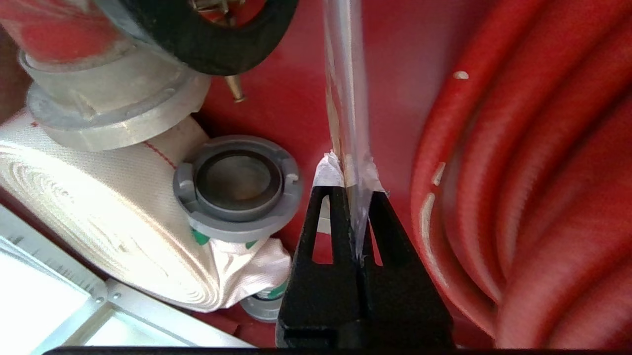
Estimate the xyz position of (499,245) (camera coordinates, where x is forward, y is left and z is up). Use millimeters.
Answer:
(171, -96, -36)

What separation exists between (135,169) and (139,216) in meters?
0.038

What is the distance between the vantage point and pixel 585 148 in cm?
10.8

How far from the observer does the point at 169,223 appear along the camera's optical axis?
0.271m

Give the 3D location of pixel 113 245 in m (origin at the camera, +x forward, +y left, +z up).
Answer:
(0.350, 0.226, -0.074)

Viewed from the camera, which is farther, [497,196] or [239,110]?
[239,110]

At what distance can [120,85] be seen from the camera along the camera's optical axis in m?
0.171

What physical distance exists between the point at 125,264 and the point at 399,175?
0.339m

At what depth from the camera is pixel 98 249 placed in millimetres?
374

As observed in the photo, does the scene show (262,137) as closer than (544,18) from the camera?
No

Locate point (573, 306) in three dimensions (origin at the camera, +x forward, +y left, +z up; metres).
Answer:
(0.109, -0.086, -0.044)

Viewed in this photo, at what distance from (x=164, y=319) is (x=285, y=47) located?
35.8 centimetres

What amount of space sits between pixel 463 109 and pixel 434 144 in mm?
25

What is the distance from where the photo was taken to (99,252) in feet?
1.240

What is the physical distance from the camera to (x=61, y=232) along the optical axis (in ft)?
1.153

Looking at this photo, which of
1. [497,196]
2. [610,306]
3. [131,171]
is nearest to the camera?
[610,306]

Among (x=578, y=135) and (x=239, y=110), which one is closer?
(x=578, y=135)

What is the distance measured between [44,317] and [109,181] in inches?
15.27

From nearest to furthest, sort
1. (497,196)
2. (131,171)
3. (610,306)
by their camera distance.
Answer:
(610,306) < (497,196) < (131,171)

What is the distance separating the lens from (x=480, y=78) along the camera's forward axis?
5.04 inches

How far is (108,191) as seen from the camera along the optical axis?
234 mm

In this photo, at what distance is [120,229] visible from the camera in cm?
29.5
